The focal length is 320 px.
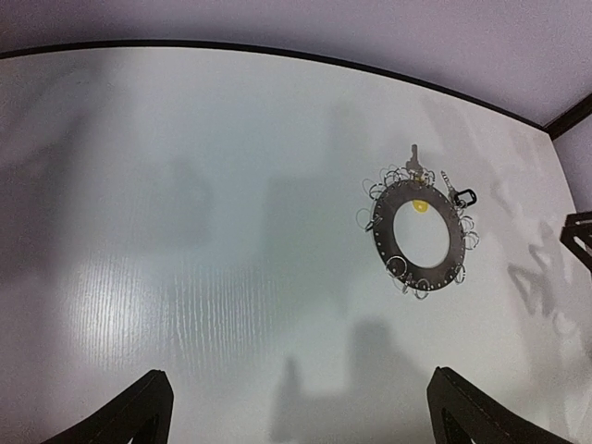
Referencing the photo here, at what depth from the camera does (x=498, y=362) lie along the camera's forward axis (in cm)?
32.2

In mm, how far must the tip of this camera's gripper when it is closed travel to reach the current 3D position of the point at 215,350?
197

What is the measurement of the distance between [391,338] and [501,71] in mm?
508

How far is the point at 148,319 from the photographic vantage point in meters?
0.262

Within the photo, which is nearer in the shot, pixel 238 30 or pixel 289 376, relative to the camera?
pixel 289 376

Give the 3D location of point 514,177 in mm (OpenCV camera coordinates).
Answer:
(385, -79, 444)

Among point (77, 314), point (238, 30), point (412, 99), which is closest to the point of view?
point (77, 314)

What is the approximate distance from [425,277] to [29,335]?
0.429 meters

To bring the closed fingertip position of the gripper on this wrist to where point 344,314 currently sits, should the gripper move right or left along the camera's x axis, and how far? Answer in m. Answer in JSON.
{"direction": "right", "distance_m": 0.053}

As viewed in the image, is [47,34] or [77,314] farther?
[47,34]

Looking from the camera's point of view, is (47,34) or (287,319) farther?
(47,34)

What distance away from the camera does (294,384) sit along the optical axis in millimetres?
271

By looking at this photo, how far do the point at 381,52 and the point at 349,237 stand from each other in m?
0.318

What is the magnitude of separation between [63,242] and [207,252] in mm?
153

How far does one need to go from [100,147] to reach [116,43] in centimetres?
20.8

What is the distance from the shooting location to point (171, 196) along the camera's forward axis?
1.007ft

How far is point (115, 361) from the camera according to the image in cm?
24.1

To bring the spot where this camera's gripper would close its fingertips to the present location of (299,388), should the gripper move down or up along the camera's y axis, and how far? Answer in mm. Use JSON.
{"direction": "down", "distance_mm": 101}

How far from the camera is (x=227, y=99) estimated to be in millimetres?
364

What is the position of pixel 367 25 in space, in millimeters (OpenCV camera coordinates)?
(115, -291, 395)

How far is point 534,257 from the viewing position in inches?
15.56

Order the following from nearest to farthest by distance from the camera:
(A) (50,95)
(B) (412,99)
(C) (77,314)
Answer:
(C) (77,314)
(A) (50,95)
(B) (412,99)

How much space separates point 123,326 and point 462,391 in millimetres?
276

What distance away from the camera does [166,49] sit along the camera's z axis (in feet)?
1.226

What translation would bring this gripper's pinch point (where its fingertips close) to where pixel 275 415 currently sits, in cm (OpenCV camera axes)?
(-1.5, 12.3, 16.4)

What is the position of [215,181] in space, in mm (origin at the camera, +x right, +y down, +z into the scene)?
(-77, -43, 324)

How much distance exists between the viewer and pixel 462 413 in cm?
6.8
